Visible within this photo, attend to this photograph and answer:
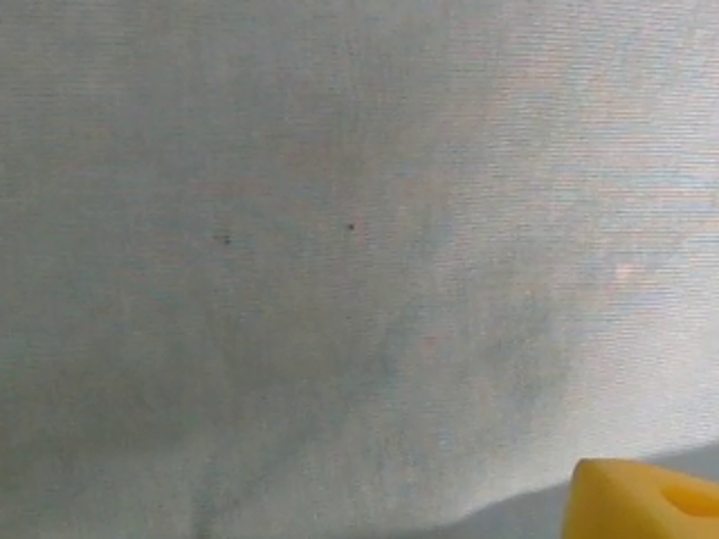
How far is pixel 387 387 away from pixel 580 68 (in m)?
0.05

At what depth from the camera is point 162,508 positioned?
101 millimetres

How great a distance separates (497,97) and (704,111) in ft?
0.12

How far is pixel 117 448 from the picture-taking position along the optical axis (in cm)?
9.7

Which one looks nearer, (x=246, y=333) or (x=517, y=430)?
(x=246, y=333)

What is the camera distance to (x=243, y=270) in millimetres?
102

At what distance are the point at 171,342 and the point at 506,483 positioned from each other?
2.07 inches

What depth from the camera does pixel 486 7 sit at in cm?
11.2

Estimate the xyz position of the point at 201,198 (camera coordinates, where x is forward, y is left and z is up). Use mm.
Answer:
(98, 18, 8)

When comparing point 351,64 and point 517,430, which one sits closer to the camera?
point 351,64

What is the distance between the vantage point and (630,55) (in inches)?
4.87

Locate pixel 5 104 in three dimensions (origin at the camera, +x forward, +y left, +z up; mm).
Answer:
(86, 36, 17)

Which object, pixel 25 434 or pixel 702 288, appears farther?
pixel 702 288

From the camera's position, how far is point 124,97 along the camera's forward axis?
0.301ft

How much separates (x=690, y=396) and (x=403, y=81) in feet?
0.22

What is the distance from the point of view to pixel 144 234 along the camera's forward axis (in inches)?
3.77

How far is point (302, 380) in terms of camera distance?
108 mm

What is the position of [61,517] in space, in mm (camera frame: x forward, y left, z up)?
(96, 33, -27)

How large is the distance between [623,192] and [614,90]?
1.4 centimetres

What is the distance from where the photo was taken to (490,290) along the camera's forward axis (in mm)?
120
